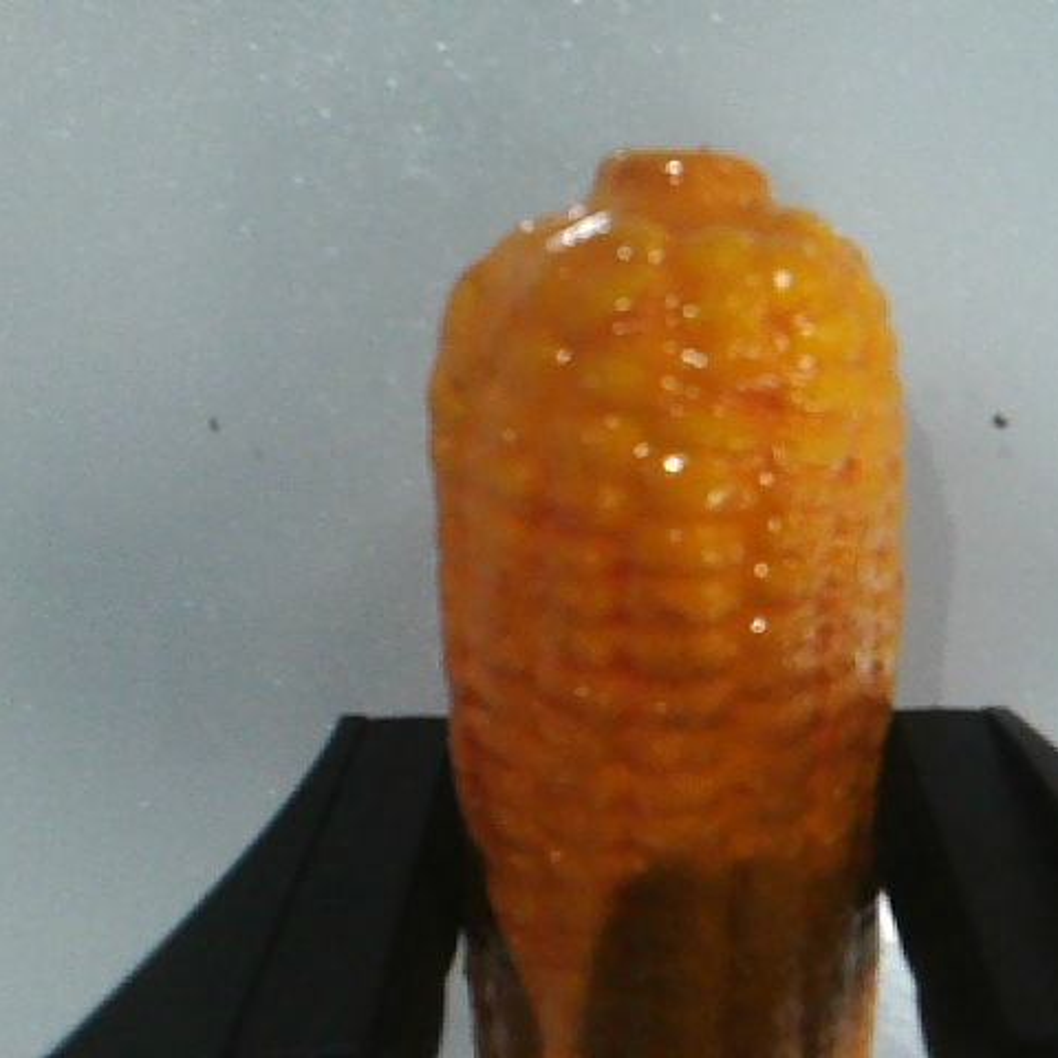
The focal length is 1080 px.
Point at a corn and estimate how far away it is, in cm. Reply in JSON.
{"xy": [668, 391], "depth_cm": 8.6}
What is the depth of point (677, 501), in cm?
8.7
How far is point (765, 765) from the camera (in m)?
0.093
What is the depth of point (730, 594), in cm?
8.9
